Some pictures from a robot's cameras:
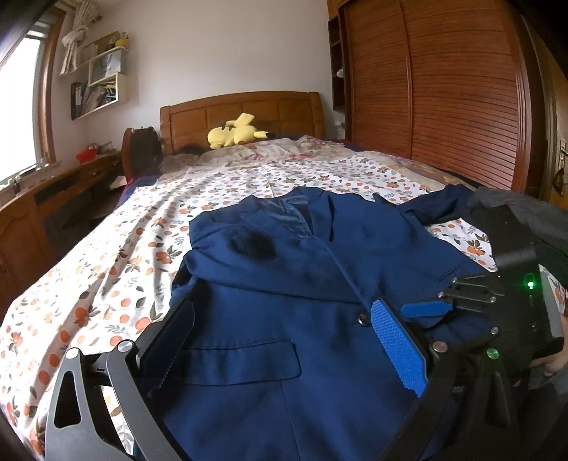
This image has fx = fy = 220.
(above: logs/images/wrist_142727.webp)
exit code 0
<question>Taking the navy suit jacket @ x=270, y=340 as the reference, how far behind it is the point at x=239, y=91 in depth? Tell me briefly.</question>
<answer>Just about 140.9 cm.</answer>
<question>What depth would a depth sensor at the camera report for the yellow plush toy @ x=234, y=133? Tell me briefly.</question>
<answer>The camera is 154.2 cm from the yellow plush toy @ x=234, y=133.</answer>
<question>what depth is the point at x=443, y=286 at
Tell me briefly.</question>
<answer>The camera is 23.0 cm from the point at x=443, y=286.</answer>
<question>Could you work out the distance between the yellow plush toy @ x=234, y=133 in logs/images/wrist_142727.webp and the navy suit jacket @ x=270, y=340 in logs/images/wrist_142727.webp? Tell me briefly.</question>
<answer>Around 166.1 cm, point to point.</answer>
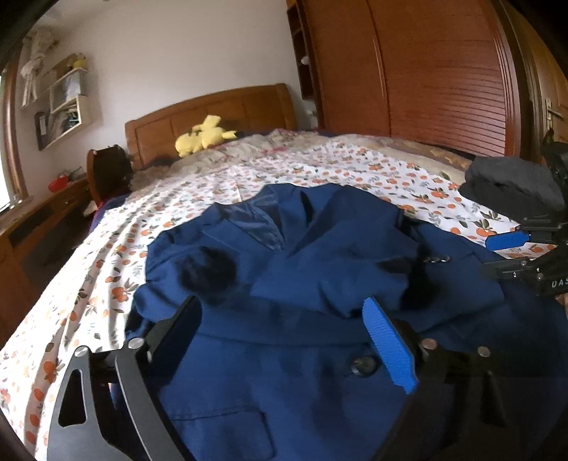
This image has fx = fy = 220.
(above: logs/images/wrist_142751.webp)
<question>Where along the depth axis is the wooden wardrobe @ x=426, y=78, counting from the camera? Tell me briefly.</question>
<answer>Depth: 59.9 cm.</answer>
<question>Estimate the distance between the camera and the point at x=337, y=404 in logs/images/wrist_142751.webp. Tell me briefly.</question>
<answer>Around 12.1 cm.</answer>
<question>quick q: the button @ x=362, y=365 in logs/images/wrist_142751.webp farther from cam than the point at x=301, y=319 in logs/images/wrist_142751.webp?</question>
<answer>no</answer>
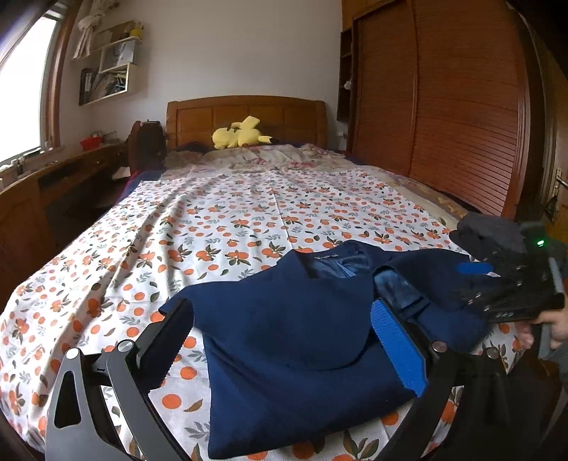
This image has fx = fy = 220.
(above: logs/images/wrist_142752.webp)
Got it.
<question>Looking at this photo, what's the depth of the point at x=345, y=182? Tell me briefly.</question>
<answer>Roughly 98.9 cm from the viewpoint.</answer>
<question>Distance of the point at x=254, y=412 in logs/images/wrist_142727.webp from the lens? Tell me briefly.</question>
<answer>14.3 cm from the camera.</answer>
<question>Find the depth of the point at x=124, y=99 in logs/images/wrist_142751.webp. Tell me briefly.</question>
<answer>Depth: 122.3 cm.</answer>
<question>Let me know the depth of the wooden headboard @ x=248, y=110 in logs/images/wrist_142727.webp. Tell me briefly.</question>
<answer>Roughly 164.9 cm from the viewpoint.</answer>
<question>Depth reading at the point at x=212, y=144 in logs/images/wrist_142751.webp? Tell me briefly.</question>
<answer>About 143.5 cm.</answer>
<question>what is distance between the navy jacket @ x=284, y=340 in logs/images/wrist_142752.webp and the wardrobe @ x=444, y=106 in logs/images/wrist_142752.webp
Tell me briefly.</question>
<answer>Close to 125.0 cm.</answer>
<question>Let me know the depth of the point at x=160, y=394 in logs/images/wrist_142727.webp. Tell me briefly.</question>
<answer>Around 14.4 cm.</answer>
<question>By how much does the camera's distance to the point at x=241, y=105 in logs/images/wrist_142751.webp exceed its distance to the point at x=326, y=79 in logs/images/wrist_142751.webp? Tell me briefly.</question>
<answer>Something like 30.9 cm.</answer>
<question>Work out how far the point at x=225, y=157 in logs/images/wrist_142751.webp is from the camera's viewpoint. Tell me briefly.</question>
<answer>Roughly 128.2 cm from the viewpoint.</answer>
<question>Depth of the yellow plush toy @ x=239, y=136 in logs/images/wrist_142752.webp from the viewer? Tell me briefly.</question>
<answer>157.8 cm or so.</answer>
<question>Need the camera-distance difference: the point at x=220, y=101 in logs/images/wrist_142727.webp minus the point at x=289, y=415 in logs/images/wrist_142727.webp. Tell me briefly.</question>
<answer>143.7 cm, approximately.</answer>
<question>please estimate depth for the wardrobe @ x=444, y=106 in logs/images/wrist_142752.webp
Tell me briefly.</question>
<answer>It's about 73.0 cm away.</answer>
